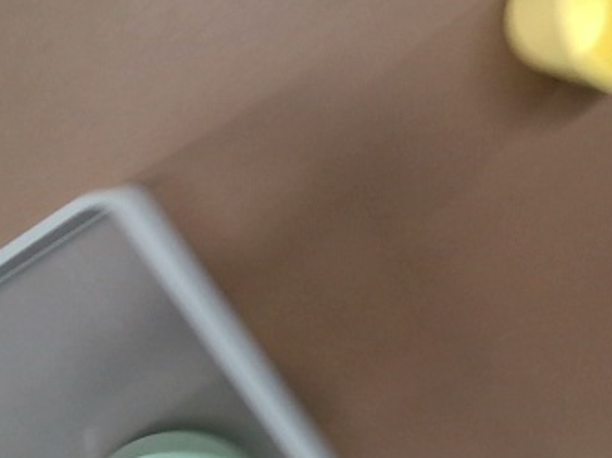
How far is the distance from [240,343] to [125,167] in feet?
0.362

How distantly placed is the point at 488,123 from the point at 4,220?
0.248 metres

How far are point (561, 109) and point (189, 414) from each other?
25.8cm

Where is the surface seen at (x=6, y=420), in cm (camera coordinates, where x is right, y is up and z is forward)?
(-15.8, -10.1, 37.3)

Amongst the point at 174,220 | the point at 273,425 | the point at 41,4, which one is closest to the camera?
the point at 41,4

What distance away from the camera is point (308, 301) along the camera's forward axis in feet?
1.240

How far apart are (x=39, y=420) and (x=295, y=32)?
241 millimetres

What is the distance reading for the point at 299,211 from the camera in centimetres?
36.6

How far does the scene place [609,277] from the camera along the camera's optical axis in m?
0.399

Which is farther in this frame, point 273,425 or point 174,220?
point 273,425

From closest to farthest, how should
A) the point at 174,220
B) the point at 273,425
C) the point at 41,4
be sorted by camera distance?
the point at 41,4 → the point at 174,220 → the point at 273,425

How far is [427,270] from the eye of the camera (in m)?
0.383

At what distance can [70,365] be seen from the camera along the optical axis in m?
0.371

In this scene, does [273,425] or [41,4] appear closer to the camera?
[41,4]

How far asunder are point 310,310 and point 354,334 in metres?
0.029

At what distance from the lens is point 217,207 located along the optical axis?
36.0cm

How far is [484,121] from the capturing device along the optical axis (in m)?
0.368

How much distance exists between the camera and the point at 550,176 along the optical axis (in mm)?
380

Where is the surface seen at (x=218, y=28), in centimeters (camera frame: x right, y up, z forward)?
(-4.1, 9.5, 34.1)

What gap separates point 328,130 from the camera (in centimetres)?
35.9

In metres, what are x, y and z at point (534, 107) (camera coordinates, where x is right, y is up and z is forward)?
(0.119, 0.064, 0.370)

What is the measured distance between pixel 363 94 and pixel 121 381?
196mm

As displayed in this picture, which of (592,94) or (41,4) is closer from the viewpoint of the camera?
(41,4)
